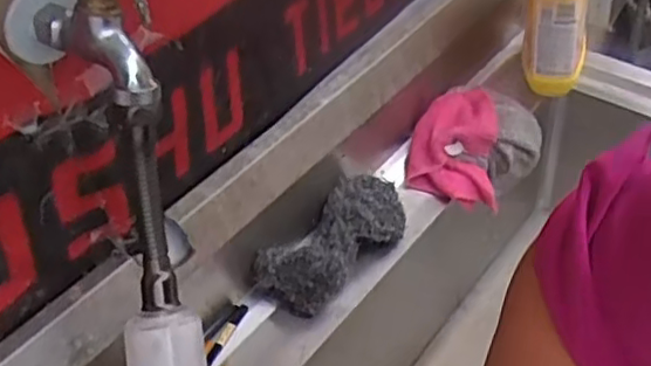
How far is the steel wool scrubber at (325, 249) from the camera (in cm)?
68.5
